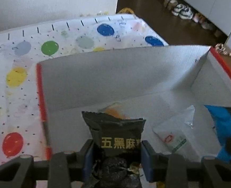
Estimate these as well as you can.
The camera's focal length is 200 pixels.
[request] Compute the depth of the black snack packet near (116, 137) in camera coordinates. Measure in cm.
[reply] 14 cm
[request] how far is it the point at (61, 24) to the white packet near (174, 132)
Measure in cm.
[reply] 37 cm
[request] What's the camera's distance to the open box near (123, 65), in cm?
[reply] 28 cm
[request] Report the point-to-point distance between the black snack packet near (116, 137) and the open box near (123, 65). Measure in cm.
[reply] 16 cm
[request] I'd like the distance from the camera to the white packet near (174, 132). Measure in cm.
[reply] 28 cm
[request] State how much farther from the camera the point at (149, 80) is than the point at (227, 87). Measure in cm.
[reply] 5 cm
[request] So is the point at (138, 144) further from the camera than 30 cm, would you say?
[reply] no
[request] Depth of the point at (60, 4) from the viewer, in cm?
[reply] 107 cm
